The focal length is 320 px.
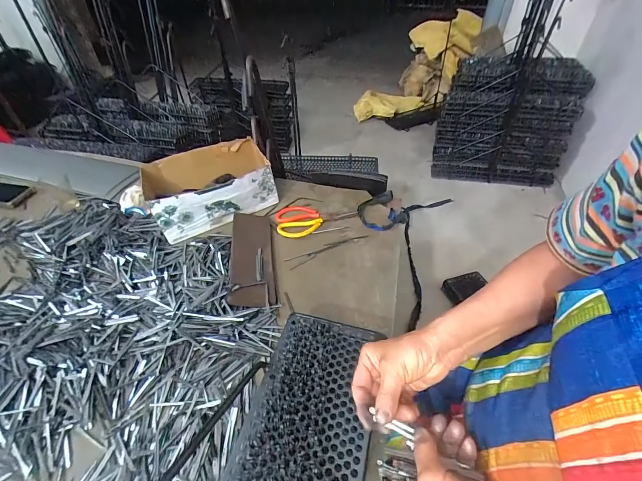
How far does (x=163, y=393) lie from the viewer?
1.542ft

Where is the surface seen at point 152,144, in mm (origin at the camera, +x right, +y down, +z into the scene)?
(-657, -376, 1237)

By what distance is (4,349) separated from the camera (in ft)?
1.725

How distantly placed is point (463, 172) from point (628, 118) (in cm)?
61.8

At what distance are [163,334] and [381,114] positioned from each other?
2.100 m

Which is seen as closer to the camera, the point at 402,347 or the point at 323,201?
the point at 402,347

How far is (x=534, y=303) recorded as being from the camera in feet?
1.131

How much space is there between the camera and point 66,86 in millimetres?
1479

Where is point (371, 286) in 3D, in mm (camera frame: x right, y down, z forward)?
(95, 87, 599)

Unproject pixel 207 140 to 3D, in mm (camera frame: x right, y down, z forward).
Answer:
(-518, -456, 1440)

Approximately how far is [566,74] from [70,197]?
1.869 meters

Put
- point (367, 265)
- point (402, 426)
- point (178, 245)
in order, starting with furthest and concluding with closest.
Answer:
point (178, 245) > point (367, 265) > point (402, 426)

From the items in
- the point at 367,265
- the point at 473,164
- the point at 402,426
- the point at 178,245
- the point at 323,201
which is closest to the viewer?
the point at 402,426

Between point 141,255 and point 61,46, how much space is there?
1.300 metres

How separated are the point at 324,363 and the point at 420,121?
197.9 centimetres

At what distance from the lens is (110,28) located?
1335mm

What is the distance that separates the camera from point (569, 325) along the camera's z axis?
247 millimetres

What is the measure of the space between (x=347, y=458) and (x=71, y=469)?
1.187 ft

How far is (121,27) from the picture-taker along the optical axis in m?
1.364

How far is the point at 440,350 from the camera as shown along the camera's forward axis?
1.102 ft

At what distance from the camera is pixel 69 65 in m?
1.406

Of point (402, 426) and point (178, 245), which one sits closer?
point (402, 426)

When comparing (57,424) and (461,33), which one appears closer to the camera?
(57,424)
